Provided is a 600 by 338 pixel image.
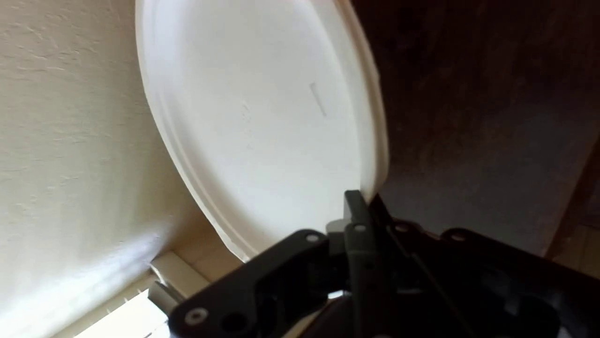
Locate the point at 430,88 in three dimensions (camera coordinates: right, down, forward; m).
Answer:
(0.084, -0.054, 0.223)

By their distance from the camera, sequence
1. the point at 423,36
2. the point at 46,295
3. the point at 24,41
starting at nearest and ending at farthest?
the point at 423,36 → the point at 24,41 → the point at 46,295

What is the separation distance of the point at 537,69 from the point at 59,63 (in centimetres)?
36.9

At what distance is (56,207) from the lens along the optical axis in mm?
345

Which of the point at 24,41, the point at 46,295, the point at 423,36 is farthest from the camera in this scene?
the point at 46,295

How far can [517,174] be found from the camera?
210 millimetres

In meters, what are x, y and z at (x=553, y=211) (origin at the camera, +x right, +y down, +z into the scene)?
(0.150, 0.024, 0.204)

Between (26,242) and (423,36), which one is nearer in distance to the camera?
(423,36)

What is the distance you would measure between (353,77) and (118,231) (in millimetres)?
383

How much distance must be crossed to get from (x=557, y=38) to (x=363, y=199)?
13.0 cm

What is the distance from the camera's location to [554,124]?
0.188 metres

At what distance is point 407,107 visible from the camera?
239 millimetres

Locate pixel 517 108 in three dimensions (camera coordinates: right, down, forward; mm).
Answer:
(123, -36, 196)

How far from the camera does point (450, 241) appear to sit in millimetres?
117

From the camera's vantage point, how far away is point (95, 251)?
398mm

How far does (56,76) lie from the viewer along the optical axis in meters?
0.311

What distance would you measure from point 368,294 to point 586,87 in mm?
171

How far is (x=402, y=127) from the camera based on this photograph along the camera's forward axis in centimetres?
24.7

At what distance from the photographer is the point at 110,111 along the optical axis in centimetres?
36.2

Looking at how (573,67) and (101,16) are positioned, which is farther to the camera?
(101,16)

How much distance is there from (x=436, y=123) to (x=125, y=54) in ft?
1.031

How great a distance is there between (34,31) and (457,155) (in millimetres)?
349

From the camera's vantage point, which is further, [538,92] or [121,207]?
[121,207]
